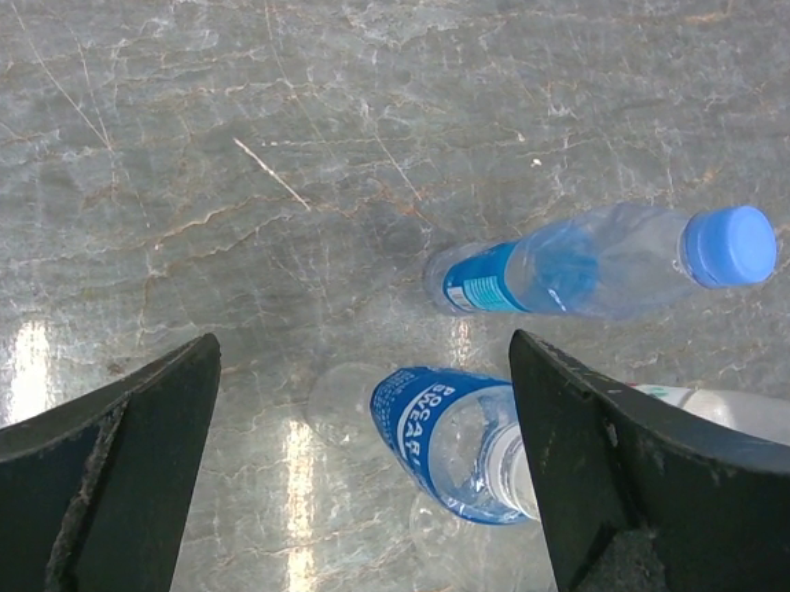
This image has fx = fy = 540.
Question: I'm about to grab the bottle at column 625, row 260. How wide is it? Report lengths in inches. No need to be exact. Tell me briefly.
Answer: Measured across, the bottle at column 625, row 260 comes to 2 in.

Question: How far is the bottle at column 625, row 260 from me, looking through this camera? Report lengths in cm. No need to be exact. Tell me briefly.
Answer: The range from the camera to the bottle at column 625, row 260 is 25 cm.

